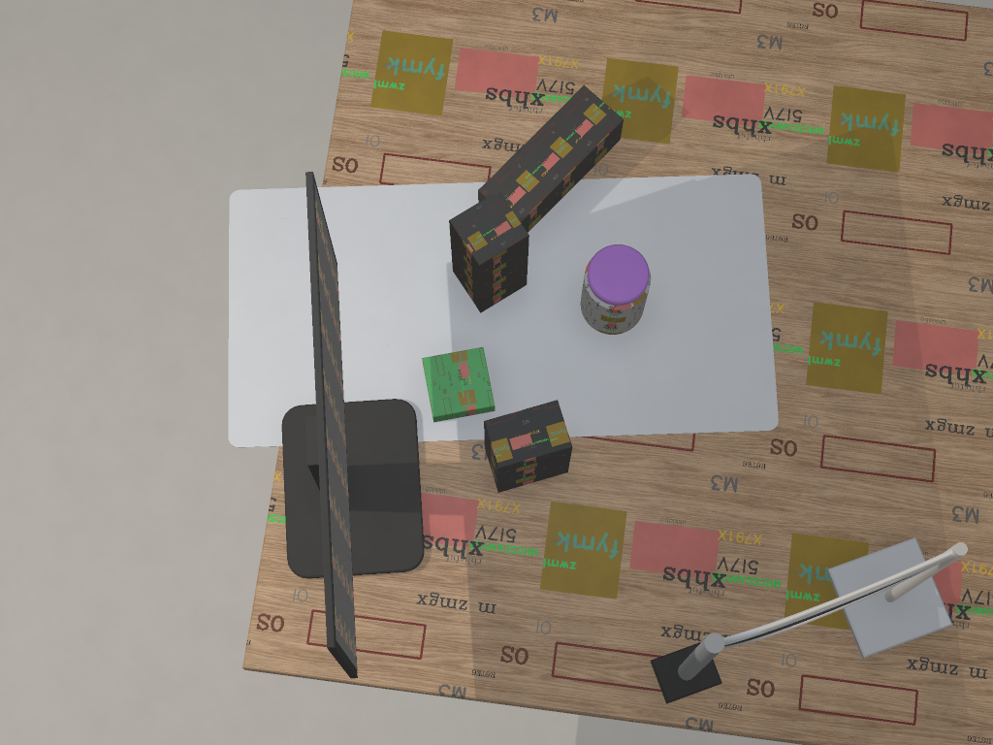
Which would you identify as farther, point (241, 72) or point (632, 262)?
point (241, 72)

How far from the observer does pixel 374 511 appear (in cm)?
232.3

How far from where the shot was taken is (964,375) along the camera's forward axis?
2.379m

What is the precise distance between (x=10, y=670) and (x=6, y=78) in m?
1.009

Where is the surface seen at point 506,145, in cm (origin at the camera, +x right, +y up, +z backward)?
(1.3, 29.8, -245.9)

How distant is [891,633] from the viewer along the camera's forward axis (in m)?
2.280

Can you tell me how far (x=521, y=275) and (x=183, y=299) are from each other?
92.6 cm

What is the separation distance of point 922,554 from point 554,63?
800 millimetres

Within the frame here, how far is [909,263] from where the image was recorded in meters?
2.417

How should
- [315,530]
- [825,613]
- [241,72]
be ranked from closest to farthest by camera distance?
[825,613], [315,530], [241,72]

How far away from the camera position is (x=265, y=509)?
3.005 meters

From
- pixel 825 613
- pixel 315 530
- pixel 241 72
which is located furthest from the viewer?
pixel 241 72

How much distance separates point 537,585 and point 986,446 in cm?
59.4

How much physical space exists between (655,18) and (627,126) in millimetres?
160

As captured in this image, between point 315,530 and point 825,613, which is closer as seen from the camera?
point 825,613

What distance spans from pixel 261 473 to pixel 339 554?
106.2 centimetres

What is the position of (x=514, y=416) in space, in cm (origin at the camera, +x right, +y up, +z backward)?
(2.1, -5.2, -221.1)

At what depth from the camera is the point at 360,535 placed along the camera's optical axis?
2.315 meters

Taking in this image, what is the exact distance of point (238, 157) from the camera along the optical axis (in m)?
3.159

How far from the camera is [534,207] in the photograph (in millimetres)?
2360

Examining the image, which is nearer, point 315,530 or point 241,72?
point 315,530

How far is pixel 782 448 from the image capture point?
2.355 meters

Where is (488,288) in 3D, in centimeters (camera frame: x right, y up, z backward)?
(-1.0, 10.4, -231.7)
